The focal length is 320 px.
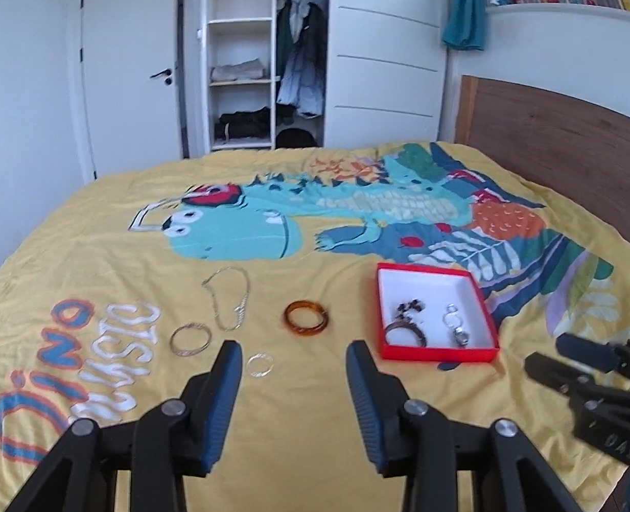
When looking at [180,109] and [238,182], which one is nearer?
[238,182]

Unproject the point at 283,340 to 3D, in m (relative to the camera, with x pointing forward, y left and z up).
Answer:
(0.479, 0.049, -0.133)

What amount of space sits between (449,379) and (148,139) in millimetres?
2231

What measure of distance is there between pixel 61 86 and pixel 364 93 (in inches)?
83.65

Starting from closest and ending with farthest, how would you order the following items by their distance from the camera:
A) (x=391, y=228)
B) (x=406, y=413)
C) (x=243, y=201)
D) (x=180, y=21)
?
(x=406, y=413) → (x=391, y=228) → (x=243, y=201) → (x=180, y=21)

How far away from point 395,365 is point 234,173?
909 mm

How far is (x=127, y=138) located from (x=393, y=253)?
208.7 cm

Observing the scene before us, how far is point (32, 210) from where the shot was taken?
53.44 inches

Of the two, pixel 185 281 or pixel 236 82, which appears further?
pixel 236 82

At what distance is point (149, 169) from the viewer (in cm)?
120.9

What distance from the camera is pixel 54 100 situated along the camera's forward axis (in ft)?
4.67

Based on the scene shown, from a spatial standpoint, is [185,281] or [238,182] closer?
[185,281]

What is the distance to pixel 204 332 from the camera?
0.48 m

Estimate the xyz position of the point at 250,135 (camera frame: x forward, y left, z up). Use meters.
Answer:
(1.730, 0.374, 0.713)

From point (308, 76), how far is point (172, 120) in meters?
0.96

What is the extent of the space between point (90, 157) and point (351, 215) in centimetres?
223.8

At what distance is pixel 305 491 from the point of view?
27.7 cm

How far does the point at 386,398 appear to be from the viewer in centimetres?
8.4

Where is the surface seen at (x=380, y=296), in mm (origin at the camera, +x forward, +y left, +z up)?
(528, -112, -68)

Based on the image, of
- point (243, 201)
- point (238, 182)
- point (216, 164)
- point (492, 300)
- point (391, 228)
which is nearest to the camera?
point (492, 300)

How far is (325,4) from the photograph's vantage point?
4.386ft

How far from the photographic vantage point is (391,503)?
26.4 cm

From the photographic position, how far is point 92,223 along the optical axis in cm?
77.7
